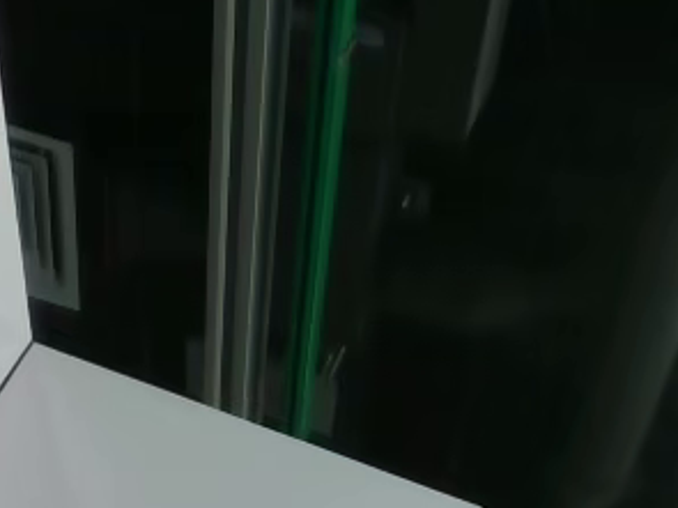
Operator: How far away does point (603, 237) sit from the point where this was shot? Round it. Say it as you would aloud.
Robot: two hundred eighty-four centimetres
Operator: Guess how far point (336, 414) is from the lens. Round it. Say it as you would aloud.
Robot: three hundred twenty-five centimetres
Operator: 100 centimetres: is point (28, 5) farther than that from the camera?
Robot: yes
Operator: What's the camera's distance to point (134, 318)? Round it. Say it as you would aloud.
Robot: three hundred sixteen centimetres
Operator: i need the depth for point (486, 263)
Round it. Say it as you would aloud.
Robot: two hundred ninety-seven centimetres
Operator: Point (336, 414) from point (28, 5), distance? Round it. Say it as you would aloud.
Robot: one hundred fourteen centimetres
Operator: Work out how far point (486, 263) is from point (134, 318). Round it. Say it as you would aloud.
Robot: eighty-one centimetres
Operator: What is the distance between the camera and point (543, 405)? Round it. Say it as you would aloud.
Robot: three hundred fourteen centimetres
